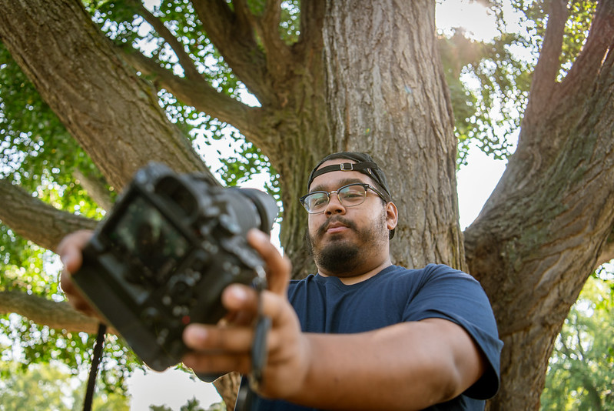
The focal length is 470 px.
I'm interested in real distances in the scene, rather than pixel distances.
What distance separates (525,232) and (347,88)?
1602 millimetres

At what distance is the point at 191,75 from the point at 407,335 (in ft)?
14.9

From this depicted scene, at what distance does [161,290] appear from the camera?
907mm

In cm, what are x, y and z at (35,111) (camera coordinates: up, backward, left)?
(109, -541, 315)

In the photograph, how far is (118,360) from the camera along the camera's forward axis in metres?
7.26

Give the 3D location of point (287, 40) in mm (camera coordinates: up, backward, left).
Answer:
(2444, -6910, 296)

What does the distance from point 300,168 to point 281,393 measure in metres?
3.35

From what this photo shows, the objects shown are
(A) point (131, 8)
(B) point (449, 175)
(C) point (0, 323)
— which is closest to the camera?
(B) point (449, 175)

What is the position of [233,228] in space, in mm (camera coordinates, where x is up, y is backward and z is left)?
(-43, -891, 141)

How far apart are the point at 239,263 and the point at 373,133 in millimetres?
2280

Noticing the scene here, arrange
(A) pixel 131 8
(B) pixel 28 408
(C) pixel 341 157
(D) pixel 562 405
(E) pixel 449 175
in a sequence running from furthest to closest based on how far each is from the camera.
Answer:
(B) pixel 28 408 → (D) pixel 562 405 → (A) pixel 131 8 → (E) pixel 449 175 → (C) pixel 341 157

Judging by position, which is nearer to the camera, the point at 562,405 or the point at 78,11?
the point at 78,11

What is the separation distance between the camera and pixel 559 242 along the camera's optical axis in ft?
10.2

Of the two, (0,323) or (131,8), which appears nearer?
(131,8)

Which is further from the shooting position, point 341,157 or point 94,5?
point 94,5

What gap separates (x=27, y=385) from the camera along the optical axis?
4372 centimetres

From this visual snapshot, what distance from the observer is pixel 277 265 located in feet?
3.03

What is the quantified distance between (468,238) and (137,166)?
7.91 ft

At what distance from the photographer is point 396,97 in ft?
10.2

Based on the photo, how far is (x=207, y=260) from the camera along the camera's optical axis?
870 millimetres

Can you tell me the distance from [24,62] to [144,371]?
512 cm

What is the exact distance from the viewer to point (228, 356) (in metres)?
0.89

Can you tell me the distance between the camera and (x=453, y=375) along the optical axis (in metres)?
1.17
